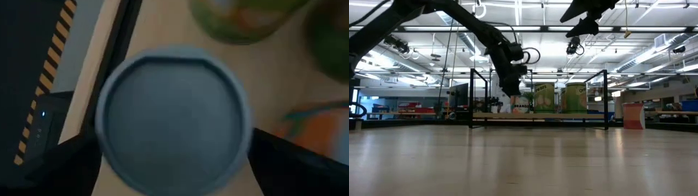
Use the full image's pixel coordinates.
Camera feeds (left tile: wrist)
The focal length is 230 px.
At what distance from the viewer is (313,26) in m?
0.148

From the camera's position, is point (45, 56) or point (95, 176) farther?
point (45, 56)

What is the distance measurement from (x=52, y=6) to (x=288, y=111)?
1229 mm

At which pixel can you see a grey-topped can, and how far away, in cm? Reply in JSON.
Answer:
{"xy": [172, 123], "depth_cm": 9.7}

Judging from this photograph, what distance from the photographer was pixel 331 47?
0.446ft

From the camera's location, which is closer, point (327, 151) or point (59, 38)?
point (327, 151)

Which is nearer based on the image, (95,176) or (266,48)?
(95,176)

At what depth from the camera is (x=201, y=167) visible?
0.315ft

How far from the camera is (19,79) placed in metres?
1.041

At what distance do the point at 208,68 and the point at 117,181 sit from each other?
94 mm

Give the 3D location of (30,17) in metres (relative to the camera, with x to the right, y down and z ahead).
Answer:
(-0.695, -0.392, 1.077)

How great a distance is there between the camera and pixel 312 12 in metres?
0.152

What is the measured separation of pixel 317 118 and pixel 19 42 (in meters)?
1.277

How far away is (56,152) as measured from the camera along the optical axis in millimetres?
73

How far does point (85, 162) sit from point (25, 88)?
116.4 cm

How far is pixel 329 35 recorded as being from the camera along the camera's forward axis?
135 millimetres

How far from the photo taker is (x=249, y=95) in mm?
150

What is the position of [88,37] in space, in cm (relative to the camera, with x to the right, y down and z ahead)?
(-40.8, -28.8, 107.8)
